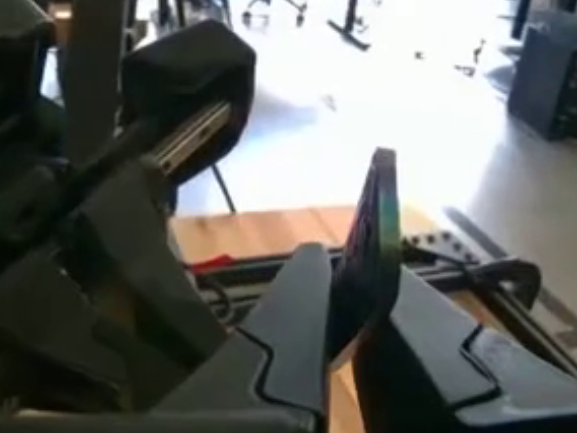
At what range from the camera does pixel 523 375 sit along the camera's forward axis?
0.067m

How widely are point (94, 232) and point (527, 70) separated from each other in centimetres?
360.7

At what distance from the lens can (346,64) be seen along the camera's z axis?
4.106 metres

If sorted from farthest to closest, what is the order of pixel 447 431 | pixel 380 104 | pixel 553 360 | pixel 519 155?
pixel 380 104
pixel 519 155
pixel 553 360
pixel 447 431

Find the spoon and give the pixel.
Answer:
[372, 220]

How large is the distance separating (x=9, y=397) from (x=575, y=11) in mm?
4158

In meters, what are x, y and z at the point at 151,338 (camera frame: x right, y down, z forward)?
(-0.035, 0.031, 0.173)

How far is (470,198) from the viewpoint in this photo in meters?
2.735

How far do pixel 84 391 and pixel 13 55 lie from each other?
82 millimetres

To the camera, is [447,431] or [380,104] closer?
[447,431]

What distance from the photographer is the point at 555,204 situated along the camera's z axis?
109.39 inches

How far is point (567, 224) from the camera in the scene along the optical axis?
2631mm

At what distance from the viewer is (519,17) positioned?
4.398 m

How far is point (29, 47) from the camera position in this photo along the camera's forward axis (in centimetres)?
15.0

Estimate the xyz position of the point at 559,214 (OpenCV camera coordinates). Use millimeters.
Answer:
(1105, -12, 2693)

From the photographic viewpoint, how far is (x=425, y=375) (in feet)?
0.233

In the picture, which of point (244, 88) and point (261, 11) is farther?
point (261, 11)

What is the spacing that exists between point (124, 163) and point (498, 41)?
4.687 metres
